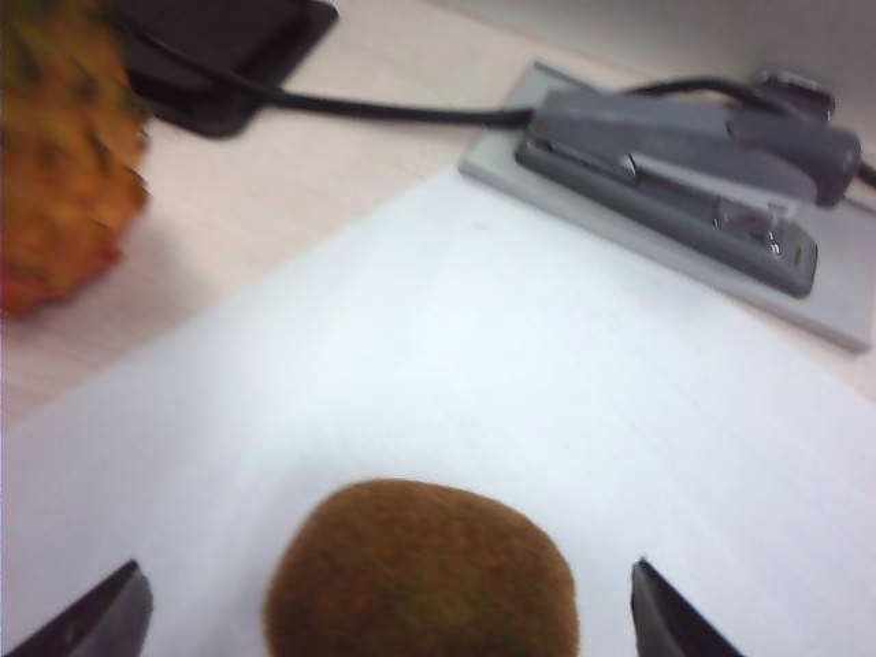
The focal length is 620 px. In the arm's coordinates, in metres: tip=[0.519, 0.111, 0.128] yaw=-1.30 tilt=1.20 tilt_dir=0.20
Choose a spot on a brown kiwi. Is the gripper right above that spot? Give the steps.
Brown kiwi: pixel (422, 576)
Where the gripper would land: (373, 613)
Error right in the image ≈ 0.009 m
Error up in the image ≈ 0.007 m
Image right, in the arm's axes = (cos(yaw), sin(yaw)) = (cos(-1.30), sin(-1.30)) = (0.267, -0.964)
Image up, in the arm's axes = (-sin(yaw), cos(yaw)) = (0.964, 0.267)
Move = error right × image right + error up × image up = 0.009 × (0.267, -0.964) + 0.007 × (0.964, 0.267) = (0.009, -0.007) m
Goal = tip + move = (0.519, 0.111) + (0.009, -0.007) = (0.528, 0.104) m
Length of the move = √(0.009² + (-0.007)²) = 0.011 m
Lined up (within 0.02 m)? 0.011 < 0.02, so yes
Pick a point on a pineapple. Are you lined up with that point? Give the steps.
Pineapple: pixel (55, 179)
Where the gripper would land: (373, 613)
Error right in the image ≈ -0.090 m
Error up in the image ≈ 0.095 m
Image right, in the arm's axes = (cos(yaw), sin(yaw)) = (cos(-1.30), sin(-1.30)) = (0.267, -0.964)
Image up, in the arm's axes = (-sin(yaw), cos(yaw)) = (0.964, 0.267)
Move = error right × image right + error up × image up = -0.090 × (0.267, -0.964) + 0.095 × (0.964, 0.267) = (0.068, 0.112) m
Goal = tip + move = (0.519, 0.111) + (0.068, 0.112) = (0.587, 0.223) m
Length of the move = √(0.068² + 0.112²) = 0.131 m
Lined up (within 0.02 m)? 0.131 ≥ 0.02, so no
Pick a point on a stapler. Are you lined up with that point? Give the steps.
Stapler: pixel (685, 179)
Where the gripper would land: (373, 613)
Error right in the image ≈ 0.112 m
Error up in the image ≈ 0.173 m
Image right, in the arm's axes = (cos(yaw), sin(yaw)) = (cos(-1.30), sin(-1.30)) = (0.267, -0.964)
Image up, in the arm's axes = (-sin(yaw), cos(yaw)) = (0.964, 0.267)
Move = error right × image right + error up × image up = 0.112 × (0.267, -0.964) + 0.173 × (0.964, 0.267) = (0.197, -0.062) m
Goal = tip + move = (0.519, 0.111) + (0.197, -0.062) = (0.716, 0.049) m
Length of the move = √(0.197² + (-0.062)²) = 0.207 m
Lined up (within 0.02 m)? 0.207 ≥ 0.02, so no
